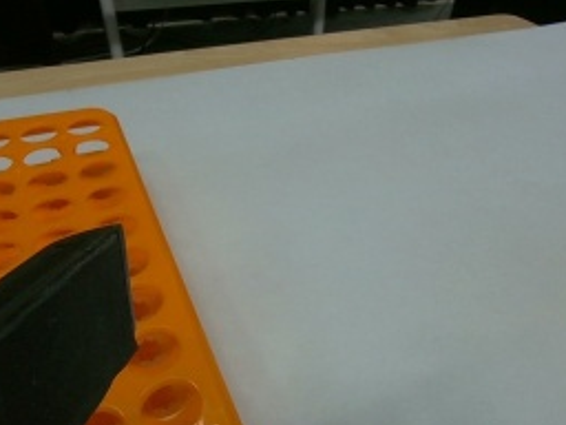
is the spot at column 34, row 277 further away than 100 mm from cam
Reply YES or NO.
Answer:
NO.
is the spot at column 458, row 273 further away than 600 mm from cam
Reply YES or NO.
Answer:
NO.
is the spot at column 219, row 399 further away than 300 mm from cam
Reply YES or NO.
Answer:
NO.
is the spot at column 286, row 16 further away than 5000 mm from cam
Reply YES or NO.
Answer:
NO.
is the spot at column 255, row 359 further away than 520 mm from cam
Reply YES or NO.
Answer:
NO.
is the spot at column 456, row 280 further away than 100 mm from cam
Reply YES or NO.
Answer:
YES.
